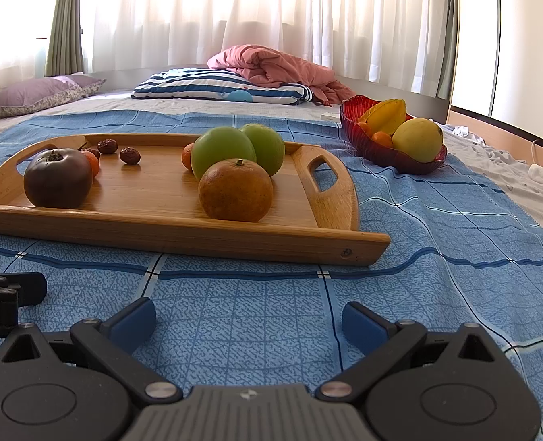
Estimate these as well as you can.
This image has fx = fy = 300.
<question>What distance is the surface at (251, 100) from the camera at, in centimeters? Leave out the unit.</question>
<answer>103.3</answer>
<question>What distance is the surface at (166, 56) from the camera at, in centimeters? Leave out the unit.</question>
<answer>142.6</answer>
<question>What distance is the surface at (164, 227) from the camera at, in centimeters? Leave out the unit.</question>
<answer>18.1</answer>
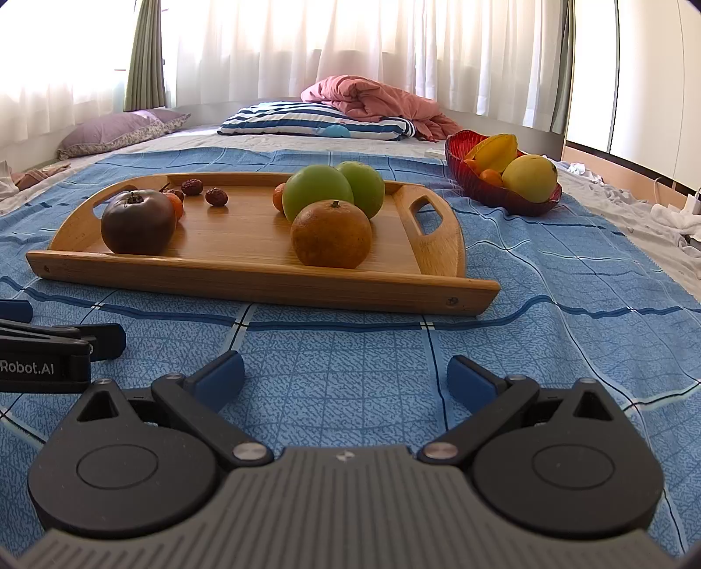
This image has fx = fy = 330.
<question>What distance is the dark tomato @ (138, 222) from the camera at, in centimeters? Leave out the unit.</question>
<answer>20.1</answer>
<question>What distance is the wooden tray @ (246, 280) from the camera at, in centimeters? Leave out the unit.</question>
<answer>18.7</answer>
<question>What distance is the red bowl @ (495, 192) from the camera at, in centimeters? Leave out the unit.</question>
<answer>42.4</answer>
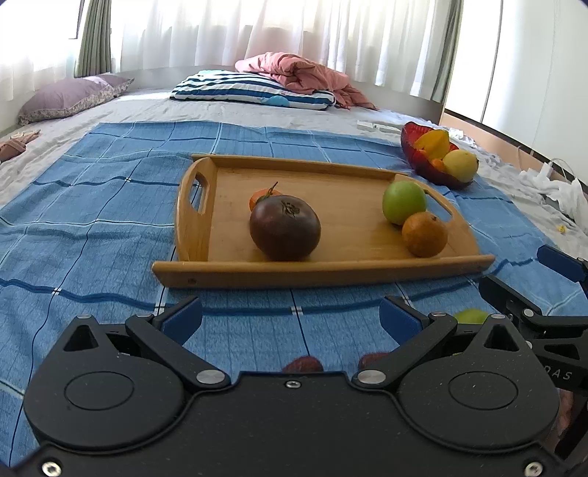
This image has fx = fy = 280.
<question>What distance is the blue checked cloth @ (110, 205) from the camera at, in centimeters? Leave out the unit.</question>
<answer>27.9</answer>
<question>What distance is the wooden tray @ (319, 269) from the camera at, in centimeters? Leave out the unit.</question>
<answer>22.1</answer>
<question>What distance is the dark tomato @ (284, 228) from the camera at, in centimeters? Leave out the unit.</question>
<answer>22.8</answer>
